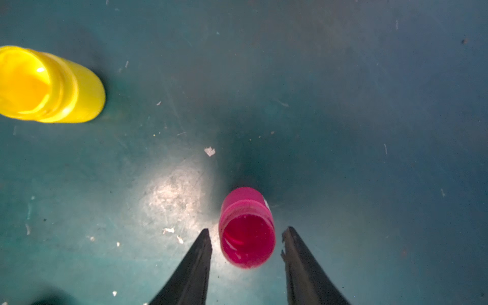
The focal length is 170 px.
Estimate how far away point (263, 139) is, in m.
0.119
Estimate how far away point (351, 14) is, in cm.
11.7
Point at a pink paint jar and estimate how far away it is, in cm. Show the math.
Pixel: (248, 206)
Opposite edges: (218, 231), (273, 224)
Span in the image = √((273 − 218)² + (231 − 224)²) = 55 px
Physical span ≈ 2.8 cm
Distance from the camera = focal length × physical span ÷ span in the image = 170 × 2.8 ÷ 55 = 8.7 cm
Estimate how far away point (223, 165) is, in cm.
11.9
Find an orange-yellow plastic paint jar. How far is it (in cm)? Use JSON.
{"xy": [51, 90], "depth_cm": 7.9}
